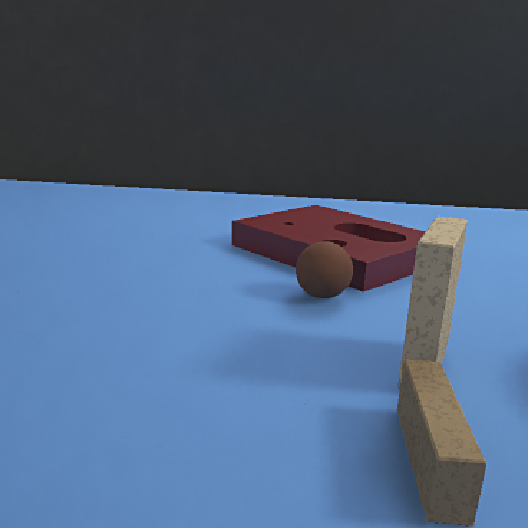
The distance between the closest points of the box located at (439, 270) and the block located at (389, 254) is 0.09 meters.
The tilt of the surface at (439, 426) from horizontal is 0°.
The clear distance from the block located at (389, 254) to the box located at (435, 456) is 0.16 meters.
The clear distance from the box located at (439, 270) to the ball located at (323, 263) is 0.07 meters.
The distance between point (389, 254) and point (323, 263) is 0.07 meters.
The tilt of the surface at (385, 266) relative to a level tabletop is 89°.
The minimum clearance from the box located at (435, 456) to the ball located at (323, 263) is 0.13 meters.
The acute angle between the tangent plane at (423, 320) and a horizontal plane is 90°.
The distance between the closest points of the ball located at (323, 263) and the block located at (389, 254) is 0.01 meters.
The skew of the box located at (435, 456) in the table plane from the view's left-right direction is 86°.
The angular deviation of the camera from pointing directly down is 72°.
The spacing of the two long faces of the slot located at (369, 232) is 0.04 meters.
